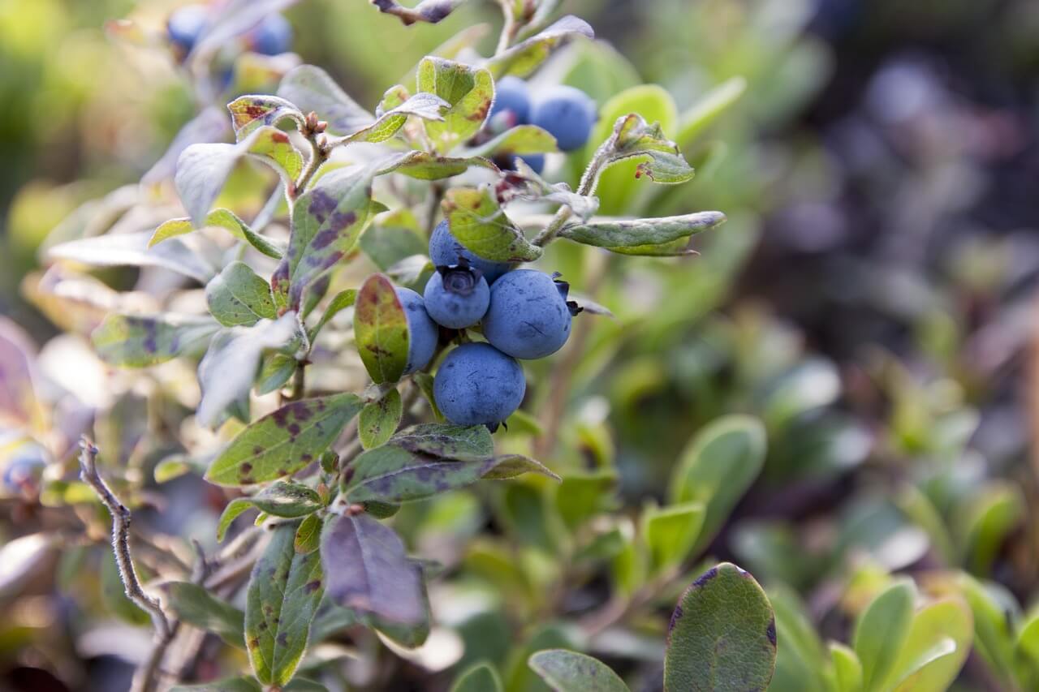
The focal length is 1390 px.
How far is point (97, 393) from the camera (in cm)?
20.1
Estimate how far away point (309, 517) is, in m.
0.145
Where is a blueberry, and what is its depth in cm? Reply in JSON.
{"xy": [528, 315], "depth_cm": 14.0}
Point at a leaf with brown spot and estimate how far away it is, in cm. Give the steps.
Position in the image: (281, 607)
Endpoints: (270, 684), (293, 522)
Apparent size = sqrt((293 - 270)^2 + (684 - 522)^2) = 164 px
Physical size: about 1.7 cm
Depth = focal length * physical size / apparent size = 1390 * 1.7 / 164 = 14.4 cm
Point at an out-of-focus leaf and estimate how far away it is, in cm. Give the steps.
Position in the image: (136, 254)
Endpoints: (51, 247), (215, 270)
Apparent size = sqrt((215 - 51)^2 + (270 - 247)^2) = 166 px
Physical size: about 2.0 cm
Depth = focal length * physical size / apparent size = 1390 * 2.0 / 166 = 16.7 cm
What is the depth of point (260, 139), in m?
0.140
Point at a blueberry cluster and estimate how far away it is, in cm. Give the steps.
Position in the image: (503, 325)
Endpoints: (445, 221), (493, 429)
Apparent size = sqrt((493 - 445)^2 + (429 - 221)^2) = 213 px
Physical size: about 2.2 cm
Depth = focal length * physical size / apparent size = 1390 * 2.2 / 213 = 14.4 cm
